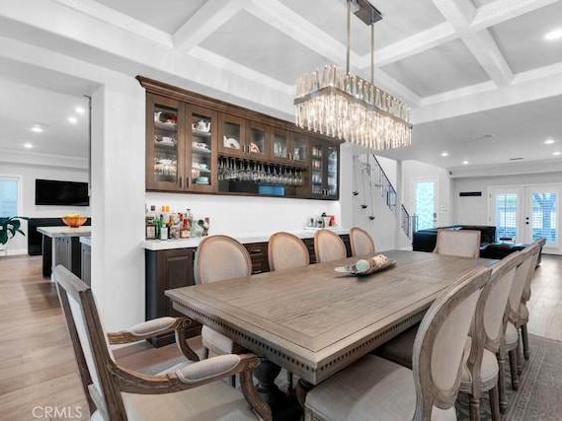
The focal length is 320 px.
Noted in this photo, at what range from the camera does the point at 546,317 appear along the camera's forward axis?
11.5ft

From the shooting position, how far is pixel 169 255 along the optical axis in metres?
2.98

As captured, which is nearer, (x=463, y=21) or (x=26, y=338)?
(x=463, y=21)

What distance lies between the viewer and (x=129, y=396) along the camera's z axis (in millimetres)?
1247

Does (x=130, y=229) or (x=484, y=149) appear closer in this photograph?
(x=130, y=229)

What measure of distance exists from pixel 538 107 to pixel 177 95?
4.10 m

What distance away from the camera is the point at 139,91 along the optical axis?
3075 millimetres

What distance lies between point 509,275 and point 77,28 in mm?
3257

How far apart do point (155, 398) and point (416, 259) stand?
7.89 feet

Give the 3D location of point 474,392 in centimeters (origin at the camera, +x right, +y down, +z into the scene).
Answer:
(90, 85, 143)

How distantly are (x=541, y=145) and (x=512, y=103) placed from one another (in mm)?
3639

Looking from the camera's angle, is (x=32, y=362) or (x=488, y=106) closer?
(x=32, y=362)

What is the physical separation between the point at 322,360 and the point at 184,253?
7.53 feet

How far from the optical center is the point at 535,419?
1799mm

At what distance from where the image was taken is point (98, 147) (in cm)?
299

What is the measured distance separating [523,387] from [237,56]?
3.65m

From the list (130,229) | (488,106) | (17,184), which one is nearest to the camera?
(130,229)

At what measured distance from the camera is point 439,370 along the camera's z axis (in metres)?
1.07

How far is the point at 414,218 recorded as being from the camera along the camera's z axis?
1028 cm

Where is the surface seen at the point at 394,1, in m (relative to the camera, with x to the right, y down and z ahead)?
(0.83, -1.53, 2.28)

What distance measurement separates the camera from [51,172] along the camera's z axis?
9018 mm

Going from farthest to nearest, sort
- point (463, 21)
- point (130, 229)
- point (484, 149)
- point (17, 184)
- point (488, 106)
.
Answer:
point (17, 184) > point (484, 149) > point (488, 106) > point (130, 229) > point (463, 21)

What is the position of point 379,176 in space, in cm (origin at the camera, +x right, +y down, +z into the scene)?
(264, -89, 832)
